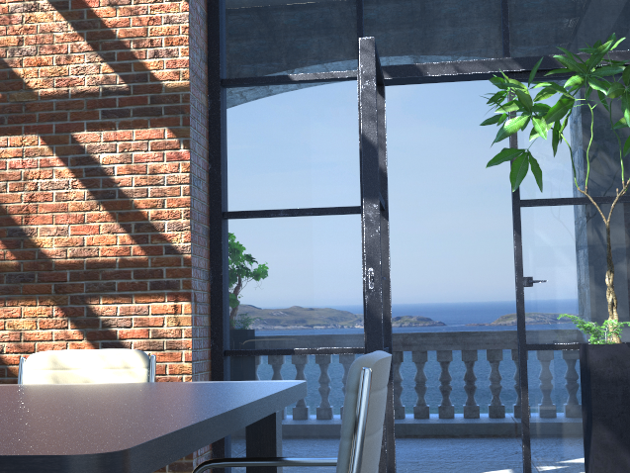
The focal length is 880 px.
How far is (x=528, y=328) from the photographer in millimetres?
5024

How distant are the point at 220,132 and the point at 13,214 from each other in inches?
50.9

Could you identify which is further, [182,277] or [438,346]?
[438,346]

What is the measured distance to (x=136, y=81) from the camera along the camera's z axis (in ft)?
16.5

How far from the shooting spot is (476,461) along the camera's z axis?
6.39 m

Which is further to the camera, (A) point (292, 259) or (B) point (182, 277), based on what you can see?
(A) point (292, 259)

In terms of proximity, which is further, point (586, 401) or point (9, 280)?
point (9, 280)

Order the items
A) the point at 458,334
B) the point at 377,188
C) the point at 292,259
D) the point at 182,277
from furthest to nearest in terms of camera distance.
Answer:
the point at 458,334
the point at 292,259
the point at 182,277
the point at 377,188

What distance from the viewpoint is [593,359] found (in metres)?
4.27

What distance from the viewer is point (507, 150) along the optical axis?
492 centimetres

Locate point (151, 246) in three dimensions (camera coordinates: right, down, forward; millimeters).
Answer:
(-911, 59, 4900)

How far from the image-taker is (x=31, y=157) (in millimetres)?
5060

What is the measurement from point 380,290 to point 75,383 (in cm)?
173

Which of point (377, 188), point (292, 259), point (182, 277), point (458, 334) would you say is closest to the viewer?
point (377, 188)

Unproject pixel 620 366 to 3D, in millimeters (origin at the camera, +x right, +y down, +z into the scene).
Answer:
(1489, 634, 4249)

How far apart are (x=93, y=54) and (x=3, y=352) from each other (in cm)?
178

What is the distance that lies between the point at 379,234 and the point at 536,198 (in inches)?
48.4

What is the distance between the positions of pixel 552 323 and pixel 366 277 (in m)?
1.32

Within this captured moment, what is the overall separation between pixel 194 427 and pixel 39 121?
153 inches

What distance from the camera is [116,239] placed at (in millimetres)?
4934

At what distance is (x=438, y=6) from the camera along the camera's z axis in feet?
17.4

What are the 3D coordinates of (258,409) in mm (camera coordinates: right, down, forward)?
(-138, 423, 2138)

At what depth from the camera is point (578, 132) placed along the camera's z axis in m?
5.10
